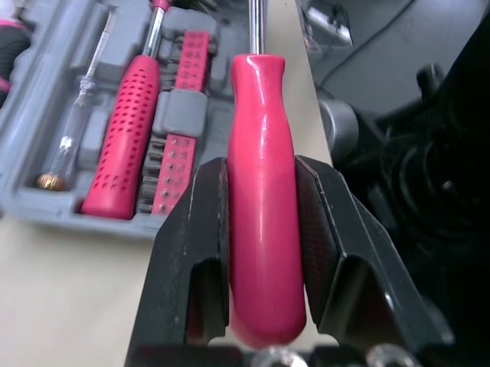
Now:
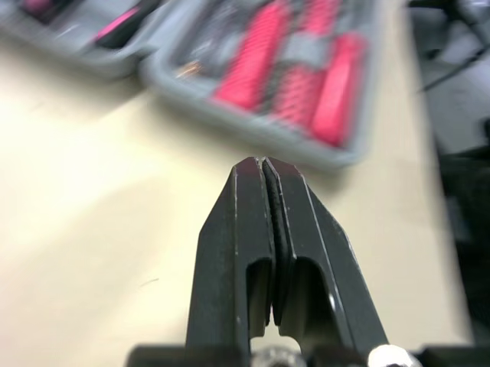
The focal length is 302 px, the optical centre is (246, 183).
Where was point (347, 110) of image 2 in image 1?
hidden
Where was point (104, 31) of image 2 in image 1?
out of view
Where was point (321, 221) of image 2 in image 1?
on the gripper
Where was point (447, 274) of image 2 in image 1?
hidden
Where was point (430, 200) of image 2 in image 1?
hidden
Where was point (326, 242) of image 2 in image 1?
on the gripper
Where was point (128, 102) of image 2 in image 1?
out of view
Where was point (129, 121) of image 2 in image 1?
out of view
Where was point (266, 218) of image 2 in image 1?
on the gripper
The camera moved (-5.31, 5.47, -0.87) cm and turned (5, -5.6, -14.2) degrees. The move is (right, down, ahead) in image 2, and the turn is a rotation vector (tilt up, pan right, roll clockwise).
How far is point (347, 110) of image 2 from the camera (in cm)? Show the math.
Same point in image 1: hidden, so can't triangulate
Estimated depth: about 17.5 cm
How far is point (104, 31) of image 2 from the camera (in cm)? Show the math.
Same point in image 1: out of view, so can't triangulate
Estimated depth: about 16.8 cm
